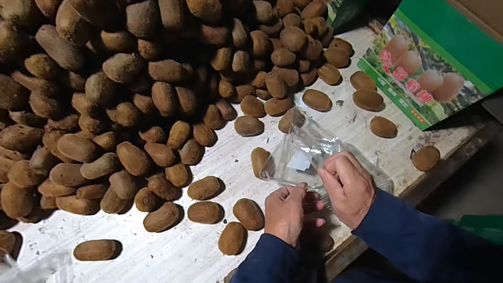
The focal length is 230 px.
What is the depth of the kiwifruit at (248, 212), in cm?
48.0
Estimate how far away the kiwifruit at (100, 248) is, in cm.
44.5
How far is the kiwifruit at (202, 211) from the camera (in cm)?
48.4
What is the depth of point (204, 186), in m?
0.479
